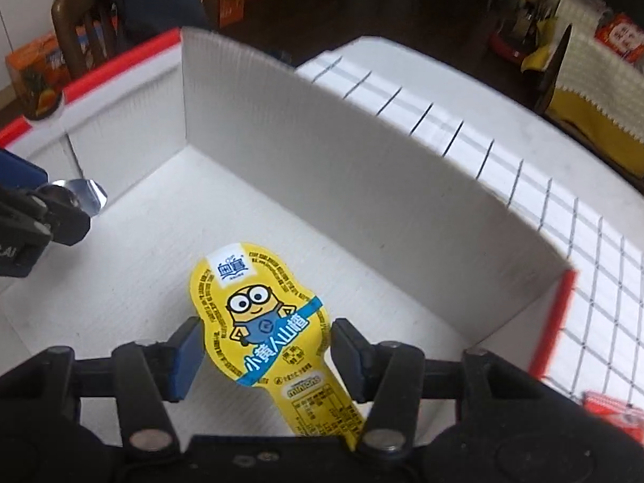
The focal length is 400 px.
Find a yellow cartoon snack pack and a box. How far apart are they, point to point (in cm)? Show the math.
Yellow cartoon snack pack: pixel (259, 313), depth ≈ 15.5 cm
Box: pixel (331, 169), depth ≈ 23.6 cm
Difference in the image plane ≈ 8.2 cm
Depth difference = 23.6 − 15.5 = 8.1 cm
Distance = √(difference in the image plane² + depth difference²) = √(8.2² + 8.1²) = 11.5 cm
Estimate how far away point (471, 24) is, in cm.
213.9
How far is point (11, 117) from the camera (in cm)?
137.6
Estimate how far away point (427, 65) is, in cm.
42.9
